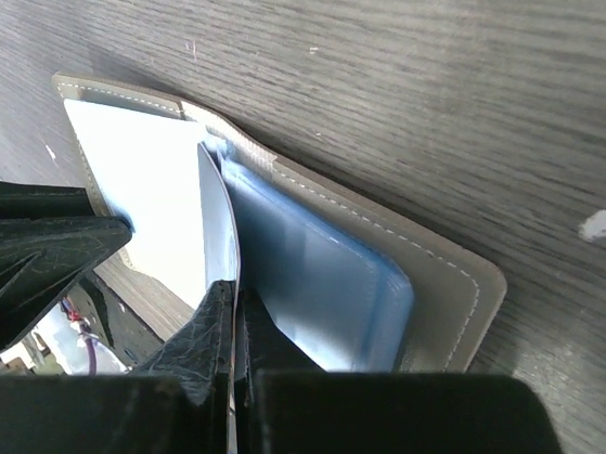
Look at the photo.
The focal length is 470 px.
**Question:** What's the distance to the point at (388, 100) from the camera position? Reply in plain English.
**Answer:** The point at (388, 100) has a depth from the camera of 95 mm.

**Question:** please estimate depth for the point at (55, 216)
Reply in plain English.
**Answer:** The distance between the lens and the point at (55, 216) is 189 mm.

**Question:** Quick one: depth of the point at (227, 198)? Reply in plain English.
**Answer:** Along the camera's viewing axis, the point at (227, 198) is 136 mm out.

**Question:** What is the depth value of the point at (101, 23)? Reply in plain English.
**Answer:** The range from the camera to the point at (101, 23) is 157 mm.

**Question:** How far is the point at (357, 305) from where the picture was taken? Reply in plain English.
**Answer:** Along the camera's viewing axis, the point at (357, 305) is 116 mm out.

